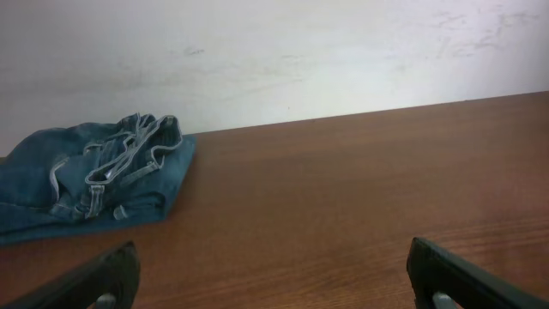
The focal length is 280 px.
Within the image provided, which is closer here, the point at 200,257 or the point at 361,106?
the point at 200,257

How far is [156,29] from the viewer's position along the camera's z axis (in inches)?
20.07

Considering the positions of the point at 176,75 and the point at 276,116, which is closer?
the point at 176,75

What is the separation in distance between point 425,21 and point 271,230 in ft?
1.818

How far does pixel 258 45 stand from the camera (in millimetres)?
554

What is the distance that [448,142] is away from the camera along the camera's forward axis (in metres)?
0.519

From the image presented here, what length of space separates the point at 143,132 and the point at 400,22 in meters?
0.547

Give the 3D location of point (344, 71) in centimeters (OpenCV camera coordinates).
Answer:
(15.2, -18.3, 60.9)

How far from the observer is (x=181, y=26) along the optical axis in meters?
0.515

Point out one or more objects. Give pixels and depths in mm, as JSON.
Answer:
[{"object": "white wall", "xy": [299, 59], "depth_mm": 580}, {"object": "jeans", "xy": [90, 175], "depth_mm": 347}]

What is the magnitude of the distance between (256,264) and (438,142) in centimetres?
42.0

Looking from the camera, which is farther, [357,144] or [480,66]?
[480,66]

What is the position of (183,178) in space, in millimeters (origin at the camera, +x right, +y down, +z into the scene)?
(-141, 35, 427)

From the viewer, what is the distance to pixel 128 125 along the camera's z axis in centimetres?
46.5

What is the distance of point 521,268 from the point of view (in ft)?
0.921

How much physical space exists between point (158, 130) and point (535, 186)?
55.6 cm

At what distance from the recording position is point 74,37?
1.619 feet

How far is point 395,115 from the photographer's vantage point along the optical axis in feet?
2.109
